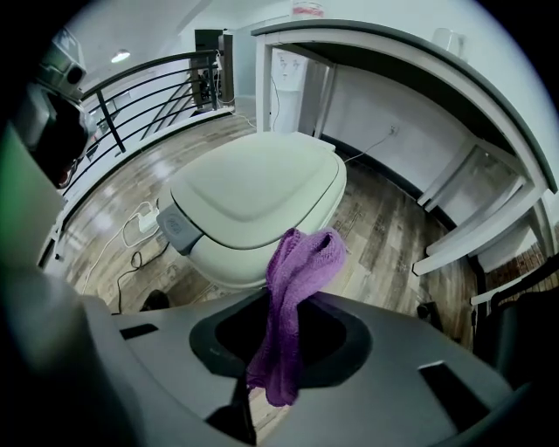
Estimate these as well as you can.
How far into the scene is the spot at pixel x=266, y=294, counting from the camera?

0.089 metres

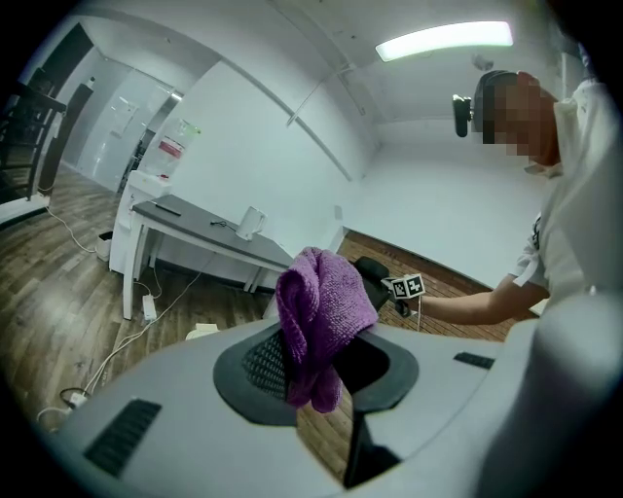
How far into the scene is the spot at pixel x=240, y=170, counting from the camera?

1.312 metres

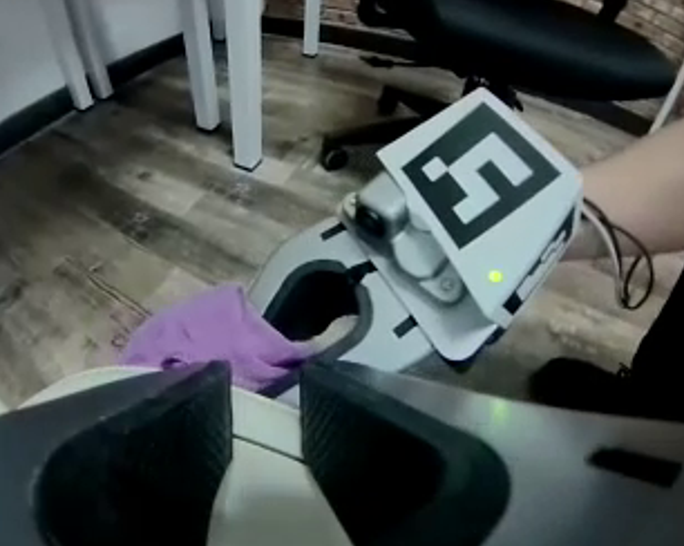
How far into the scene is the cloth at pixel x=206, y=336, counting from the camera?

0.145 metres

